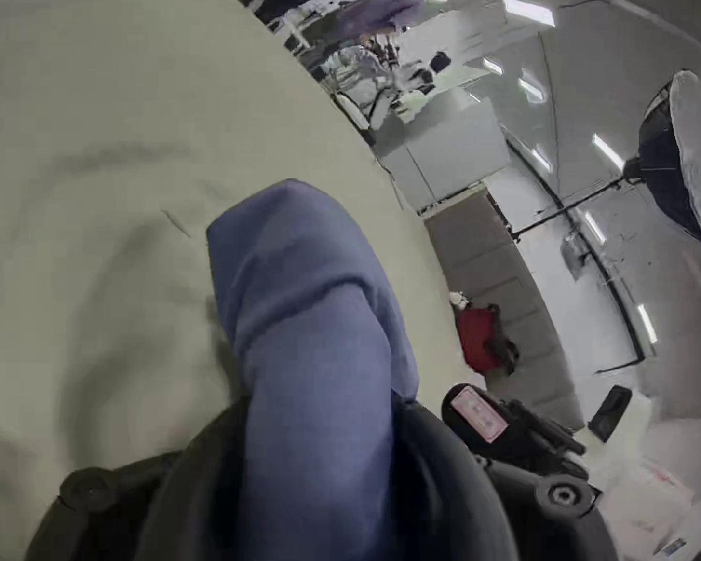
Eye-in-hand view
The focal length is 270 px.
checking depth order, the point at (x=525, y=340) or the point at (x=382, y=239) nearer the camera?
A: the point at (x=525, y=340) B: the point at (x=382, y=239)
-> B
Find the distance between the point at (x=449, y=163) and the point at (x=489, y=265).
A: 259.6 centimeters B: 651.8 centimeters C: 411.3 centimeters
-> A
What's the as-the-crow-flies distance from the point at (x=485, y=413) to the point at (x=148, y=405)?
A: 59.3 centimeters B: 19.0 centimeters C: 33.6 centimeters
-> B
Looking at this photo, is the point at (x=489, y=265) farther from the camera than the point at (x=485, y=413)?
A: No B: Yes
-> B
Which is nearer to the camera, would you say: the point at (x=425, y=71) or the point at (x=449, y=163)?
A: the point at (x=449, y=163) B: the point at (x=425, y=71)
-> B
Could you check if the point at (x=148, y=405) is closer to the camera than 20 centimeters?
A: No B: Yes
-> B
